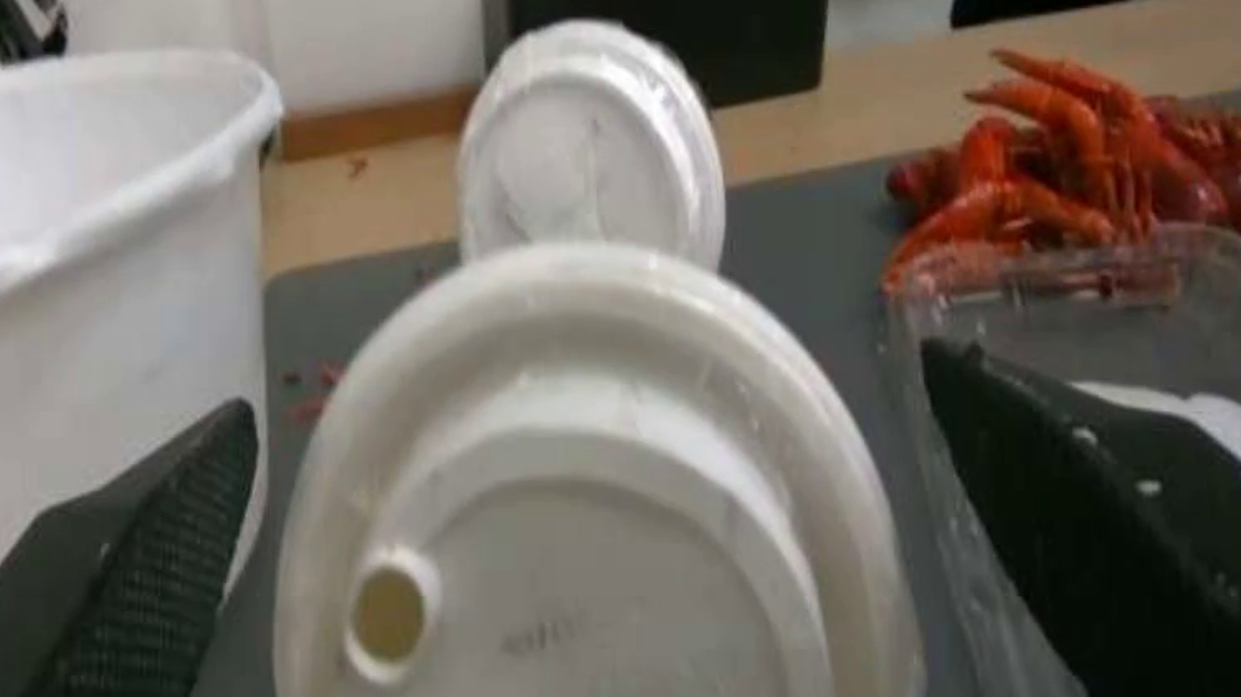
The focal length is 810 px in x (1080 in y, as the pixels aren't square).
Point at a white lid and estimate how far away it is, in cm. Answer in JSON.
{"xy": [597, 643], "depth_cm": 10.1}
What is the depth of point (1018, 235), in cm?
29.7
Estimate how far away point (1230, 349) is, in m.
0.242
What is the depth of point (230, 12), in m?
0.576
